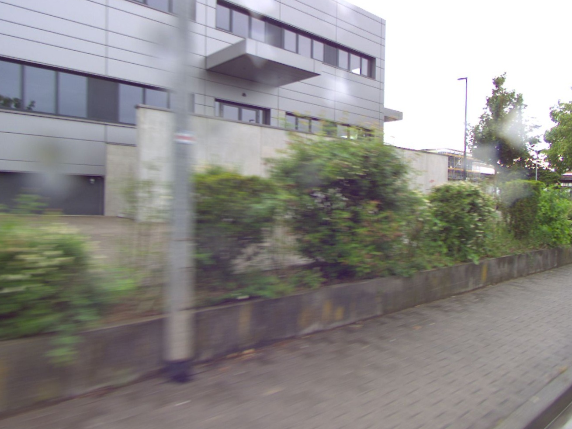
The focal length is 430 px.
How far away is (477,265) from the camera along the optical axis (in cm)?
705

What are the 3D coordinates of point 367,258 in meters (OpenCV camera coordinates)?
(0.91, 0.48, 4.93)

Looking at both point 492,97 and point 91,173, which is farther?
point 492,97

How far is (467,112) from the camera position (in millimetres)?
15312

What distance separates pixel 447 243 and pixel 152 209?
4730 mm

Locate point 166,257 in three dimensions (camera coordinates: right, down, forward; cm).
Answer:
(-114, 39, 408)

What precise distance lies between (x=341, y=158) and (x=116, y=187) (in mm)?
2352

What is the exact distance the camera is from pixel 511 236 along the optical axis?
8.67 metres

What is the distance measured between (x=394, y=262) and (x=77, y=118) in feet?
40.6

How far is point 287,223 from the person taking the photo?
5114 mm

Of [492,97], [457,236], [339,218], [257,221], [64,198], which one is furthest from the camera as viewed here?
[492,97]

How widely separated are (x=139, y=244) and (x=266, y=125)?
12.7 meters

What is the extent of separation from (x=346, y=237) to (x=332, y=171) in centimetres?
68

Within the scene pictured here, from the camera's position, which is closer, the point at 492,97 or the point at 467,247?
the point at 467,247

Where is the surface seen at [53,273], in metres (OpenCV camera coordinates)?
(-2.49, 0.60, 4.54)

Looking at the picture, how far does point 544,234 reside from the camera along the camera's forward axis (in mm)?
9535

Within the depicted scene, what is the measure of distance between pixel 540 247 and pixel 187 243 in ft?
27.8

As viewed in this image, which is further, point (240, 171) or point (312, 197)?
point (312, 197)

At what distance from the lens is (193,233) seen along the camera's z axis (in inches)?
146

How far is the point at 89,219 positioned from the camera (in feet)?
10.9

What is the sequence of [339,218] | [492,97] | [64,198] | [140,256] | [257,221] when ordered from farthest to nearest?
[492,97] → [64,198] → [339,218] → [257,221] → [140,256]

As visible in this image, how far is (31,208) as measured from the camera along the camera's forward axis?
2.99 meters

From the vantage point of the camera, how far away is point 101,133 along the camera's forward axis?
14.5m
